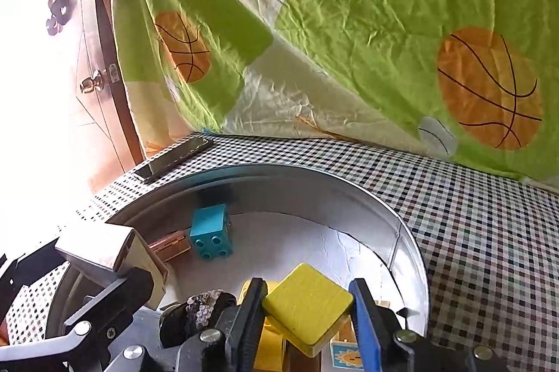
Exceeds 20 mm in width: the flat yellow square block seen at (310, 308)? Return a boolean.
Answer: True
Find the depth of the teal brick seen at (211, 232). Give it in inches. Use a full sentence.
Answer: In camera coordinates, the teal brick seen at (211, 232) has a depth of 8.5 in.
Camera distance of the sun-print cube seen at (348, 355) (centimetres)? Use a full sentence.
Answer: From the lens, the sun-print cube seen at (348, 355) is about 13.2 cm away.
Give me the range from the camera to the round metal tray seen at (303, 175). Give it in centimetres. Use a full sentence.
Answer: The round metal tray seen at (303, 175) sits 23.3 cm from the camera.
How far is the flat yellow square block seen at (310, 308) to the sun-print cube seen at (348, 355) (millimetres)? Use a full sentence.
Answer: The Euclidean distance from the flat yellow square block seen at (310, 308) to the sun-print cube seen at (348, 355) measures 54 mm.
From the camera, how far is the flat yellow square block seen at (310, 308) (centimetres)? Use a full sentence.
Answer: In this image, the depth of the flat yellow square block seen at (310, 308) is roughly 10.3 cm.
